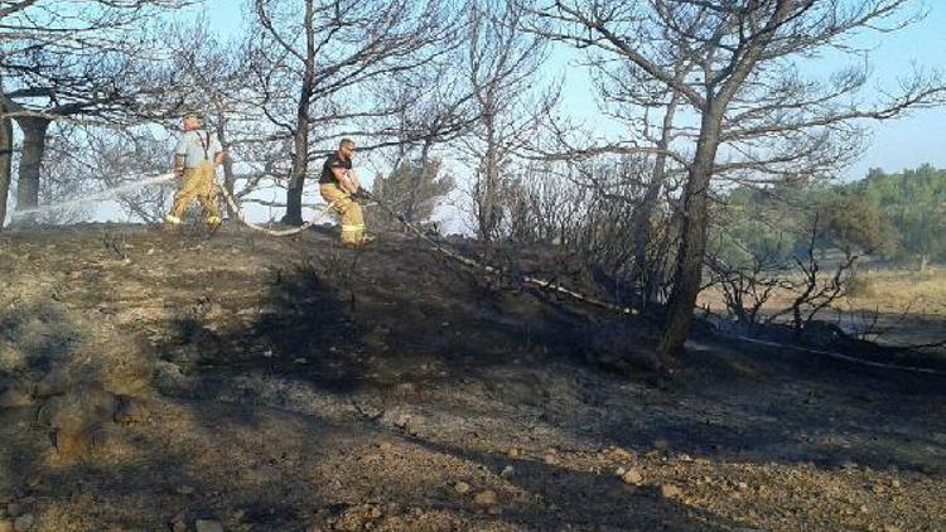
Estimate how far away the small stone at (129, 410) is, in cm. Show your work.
Edges: (115, 410), (149, 410)
True span ~ 20.2 cm
Span in pixels = 149 - 115 = 34 px
Focal length ~ 960 px
Depth = focal length * true span / span in pixels = 960 * 20.2 / 34 = 570.4 cm
